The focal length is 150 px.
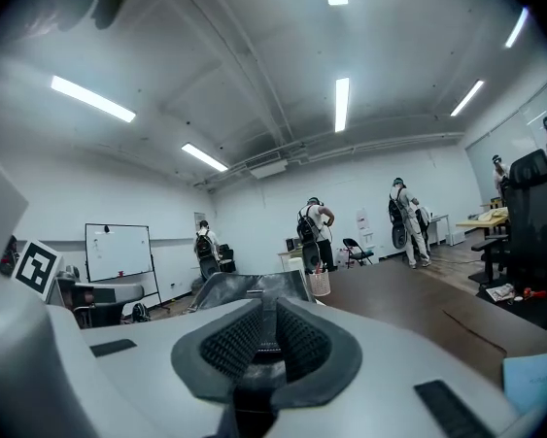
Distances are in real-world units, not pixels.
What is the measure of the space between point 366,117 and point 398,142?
106.5 centimetres

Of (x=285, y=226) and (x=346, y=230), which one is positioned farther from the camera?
(x=285, y=226)

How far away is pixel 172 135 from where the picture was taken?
8.012 ft

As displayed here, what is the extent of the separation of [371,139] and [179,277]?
6.006 metres

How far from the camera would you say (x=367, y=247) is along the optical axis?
121.12 inches

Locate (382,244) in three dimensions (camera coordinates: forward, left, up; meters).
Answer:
(3.015, -2.594, -0.581)

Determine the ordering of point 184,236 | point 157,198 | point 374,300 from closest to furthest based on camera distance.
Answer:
point 374,300
point 157,198
point 184,236

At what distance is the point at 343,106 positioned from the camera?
1.893m

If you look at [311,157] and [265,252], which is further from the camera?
[265,252]

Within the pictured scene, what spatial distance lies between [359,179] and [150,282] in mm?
5397

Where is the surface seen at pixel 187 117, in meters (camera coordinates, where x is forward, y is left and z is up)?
(2.199, 1.592, 1.912)

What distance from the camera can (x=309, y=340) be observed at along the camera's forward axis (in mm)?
94

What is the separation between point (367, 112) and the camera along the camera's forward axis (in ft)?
9.699

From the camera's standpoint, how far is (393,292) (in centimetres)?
43.4

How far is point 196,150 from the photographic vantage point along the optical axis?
2.386 metres

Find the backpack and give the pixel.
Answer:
[259, 343]

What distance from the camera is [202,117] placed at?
233.5 centimetres

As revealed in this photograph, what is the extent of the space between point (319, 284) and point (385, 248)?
3478 millimetres
